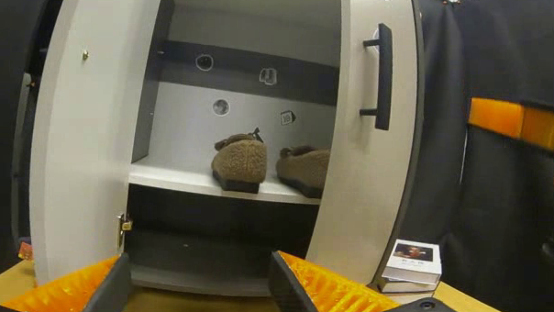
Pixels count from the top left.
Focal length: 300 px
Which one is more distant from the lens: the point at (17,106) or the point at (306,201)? The point at (17,106).
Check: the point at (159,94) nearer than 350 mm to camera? No.
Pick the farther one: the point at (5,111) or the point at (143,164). The point at (5,111).
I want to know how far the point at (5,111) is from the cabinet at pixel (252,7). 816 mm.
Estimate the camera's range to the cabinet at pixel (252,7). 601 mm.
